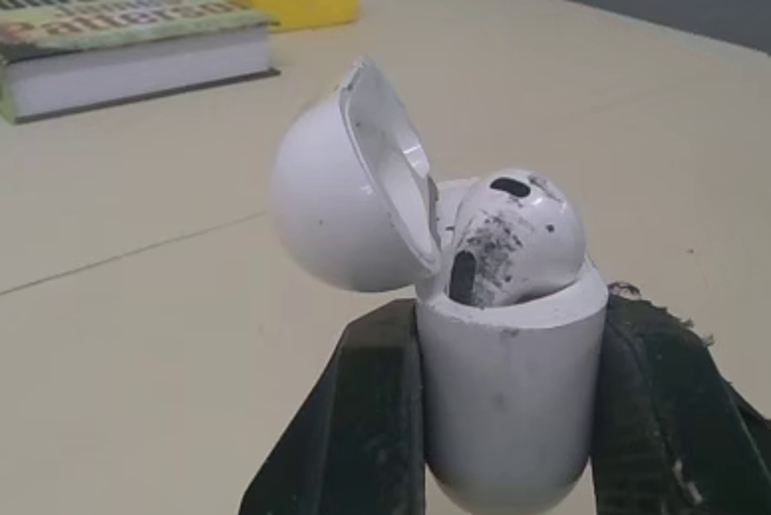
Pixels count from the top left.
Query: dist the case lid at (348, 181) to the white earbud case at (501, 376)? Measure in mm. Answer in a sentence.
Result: A string stretched from the case lid at (348, 181) to the white earbud case at (501, 376) would measure 24 millimetres.
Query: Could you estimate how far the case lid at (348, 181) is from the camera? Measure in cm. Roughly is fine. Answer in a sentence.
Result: The camera sees the case lid at (348, 181) at a depth of 7 centimetres.
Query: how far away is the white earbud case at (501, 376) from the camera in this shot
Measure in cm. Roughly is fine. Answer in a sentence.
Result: The white earbud case at (501, 376) lies at roughly 8 centimetres from the camera.
